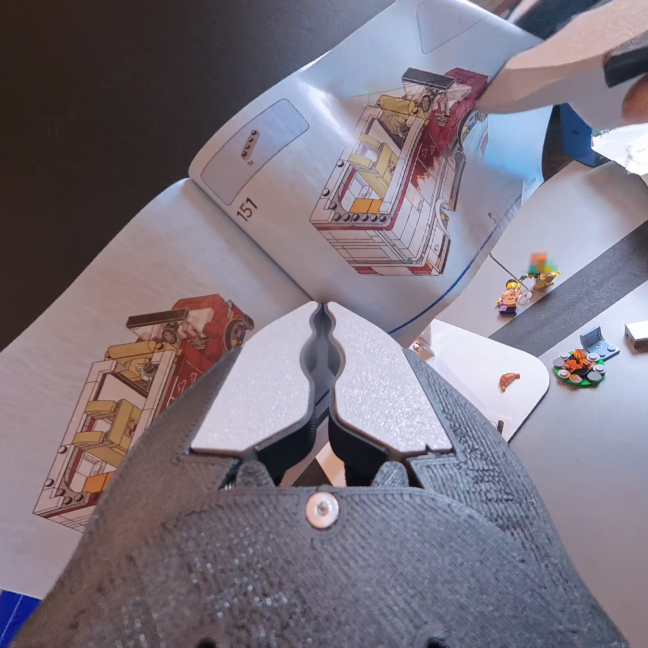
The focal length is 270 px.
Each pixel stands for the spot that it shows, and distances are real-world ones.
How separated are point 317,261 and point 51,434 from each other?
0.15 m

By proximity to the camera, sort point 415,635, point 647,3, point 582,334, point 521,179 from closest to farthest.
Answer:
point 415,635 < point 647,3 < point 521,179 < point 582,334

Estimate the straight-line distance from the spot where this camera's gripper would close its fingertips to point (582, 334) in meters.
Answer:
0.24

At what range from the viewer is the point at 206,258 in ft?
0.43

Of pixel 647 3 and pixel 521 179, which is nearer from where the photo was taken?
pixel 647 3

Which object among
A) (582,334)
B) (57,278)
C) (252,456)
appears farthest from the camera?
(582,334)

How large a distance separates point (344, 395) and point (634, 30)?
15.7 cm

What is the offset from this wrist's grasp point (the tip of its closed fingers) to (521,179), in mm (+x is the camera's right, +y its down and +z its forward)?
(110, -71, 7)

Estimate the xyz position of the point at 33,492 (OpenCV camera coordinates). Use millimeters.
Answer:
(-138, 80, 129)

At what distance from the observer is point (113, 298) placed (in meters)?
0.13

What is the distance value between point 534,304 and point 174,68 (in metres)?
0.35

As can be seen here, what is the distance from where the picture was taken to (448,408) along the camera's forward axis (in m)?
0.07

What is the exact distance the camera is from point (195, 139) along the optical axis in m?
0.12

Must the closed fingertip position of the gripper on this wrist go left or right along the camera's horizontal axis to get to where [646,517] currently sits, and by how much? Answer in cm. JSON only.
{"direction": "right", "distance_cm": 19.9}

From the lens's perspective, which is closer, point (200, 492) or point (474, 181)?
point (200, 492)

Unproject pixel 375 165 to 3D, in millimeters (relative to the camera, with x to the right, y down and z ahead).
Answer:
(24, -75, 129)

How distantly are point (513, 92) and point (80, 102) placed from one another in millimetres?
191

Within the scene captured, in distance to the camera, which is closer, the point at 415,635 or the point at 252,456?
the point at 415,635

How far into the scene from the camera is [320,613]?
0.128 ft

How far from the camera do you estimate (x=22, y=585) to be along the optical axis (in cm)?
12.2

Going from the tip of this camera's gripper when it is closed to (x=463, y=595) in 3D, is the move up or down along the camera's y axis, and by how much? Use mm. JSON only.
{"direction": "down", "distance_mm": 50}

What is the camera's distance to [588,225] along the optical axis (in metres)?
0.31

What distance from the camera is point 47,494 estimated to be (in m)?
0.13

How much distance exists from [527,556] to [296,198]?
0.13m

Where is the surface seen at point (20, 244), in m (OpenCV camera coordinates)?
(-0.137, -0.036, 0.123)

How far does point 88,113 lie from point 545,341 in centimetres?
36.0

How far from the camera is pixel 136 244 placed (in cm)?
12.6
